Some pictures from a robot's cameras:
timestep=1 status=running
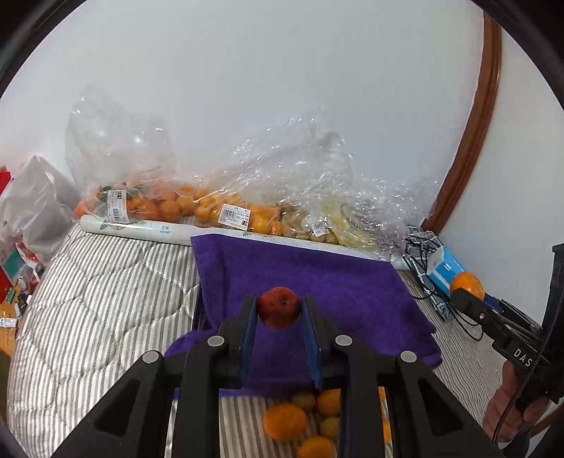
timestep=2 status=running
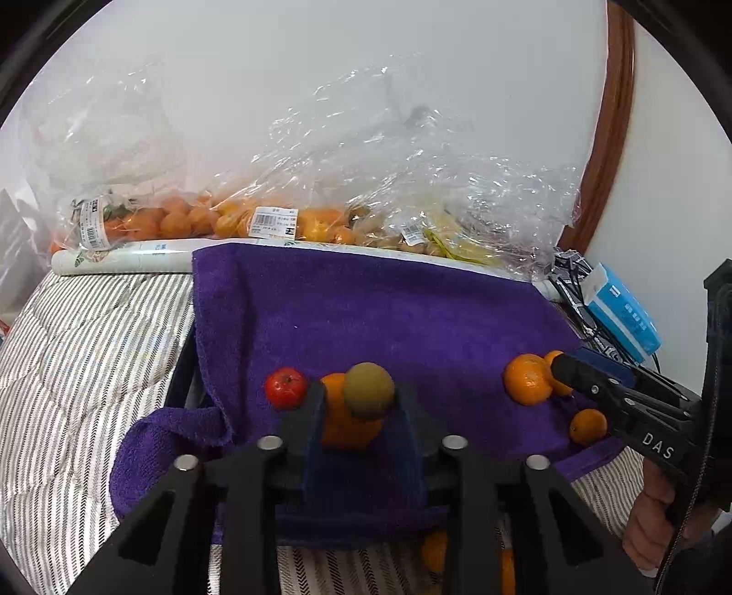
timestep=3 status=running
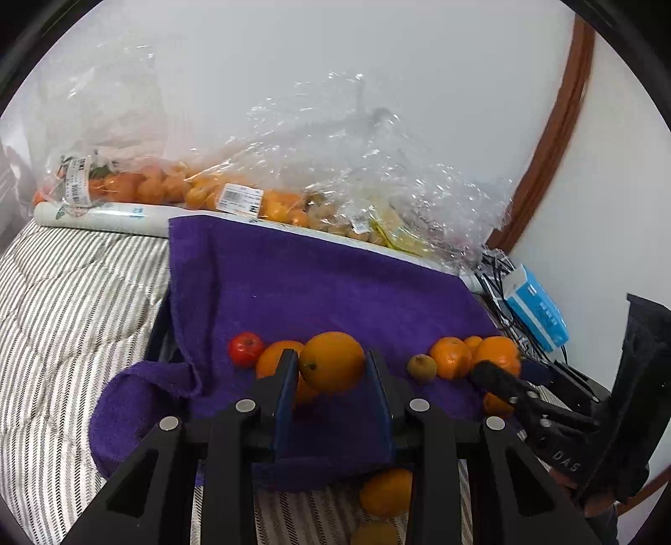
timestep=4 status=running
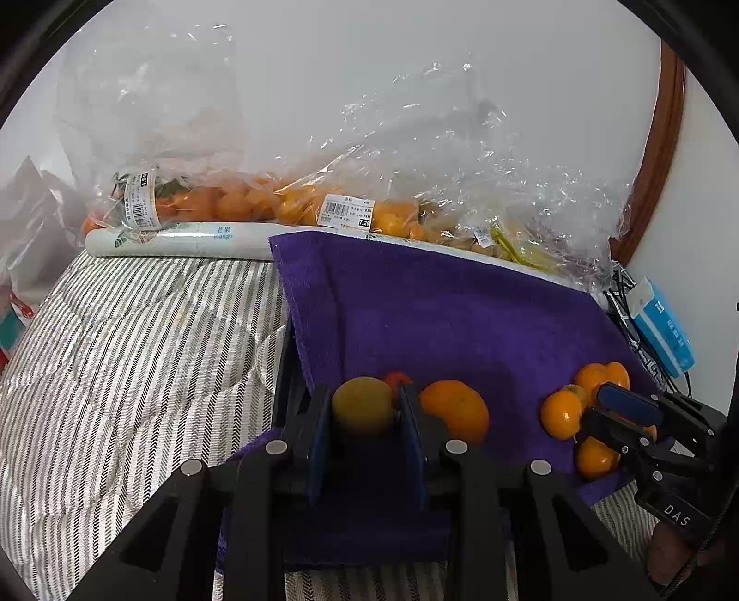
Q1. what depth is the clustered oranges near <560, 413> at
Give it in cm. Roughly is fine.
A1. 14 centimeters

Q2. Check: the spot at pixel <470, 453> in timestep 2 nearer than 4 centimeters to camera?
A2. No

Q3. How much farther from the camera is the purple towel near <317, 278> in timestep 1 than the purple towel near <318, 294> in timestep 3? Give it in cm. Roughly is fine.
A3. 10 centimeters

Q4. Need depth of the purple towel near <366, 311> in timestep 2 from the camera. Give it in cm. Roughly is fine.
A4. 23 centimeters

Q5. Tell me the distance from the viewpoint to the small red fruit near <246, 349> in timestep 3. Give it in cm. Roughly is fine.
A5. 15 centimeters

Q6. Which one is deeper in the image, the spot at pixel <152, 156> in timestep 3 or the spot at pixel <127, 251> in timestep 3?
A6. The spot at pixel <152, 156> in timestep 3

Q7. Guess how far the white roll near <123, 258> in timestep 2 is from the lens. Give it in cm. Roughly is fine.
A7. 20 centimeters

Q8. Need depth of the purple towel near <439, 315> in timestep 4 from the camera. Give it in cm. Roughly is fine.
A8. 22 centimeters

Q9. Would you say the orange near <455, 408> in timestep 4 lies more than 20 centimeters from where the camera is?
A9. No

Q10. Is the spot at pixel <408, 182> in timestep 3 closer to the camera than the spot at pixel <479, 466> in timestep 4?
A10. No

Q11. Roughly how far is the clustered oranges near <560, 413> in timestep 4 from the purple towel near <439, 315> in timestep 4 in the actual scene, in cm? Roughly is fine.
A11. 12 centimeters

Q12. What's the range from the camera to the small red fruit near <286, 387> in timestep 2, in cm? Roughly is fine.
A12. 15 centimeters

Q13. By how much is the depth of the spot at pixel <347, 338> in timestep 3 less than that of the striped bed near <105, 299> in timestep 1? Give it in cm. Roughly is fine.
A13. 8 centimeters

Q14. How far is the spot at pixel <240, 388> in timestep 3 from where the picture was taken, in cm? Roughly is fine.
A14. 15 centimeters

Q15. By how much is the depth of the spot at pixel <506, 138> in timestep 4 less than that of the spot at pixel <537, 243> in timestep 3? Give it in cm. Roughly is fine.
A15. 20 centimeters

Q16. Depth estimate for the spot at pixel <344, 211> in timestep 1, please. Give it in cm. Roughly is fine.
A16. 42 centimeters

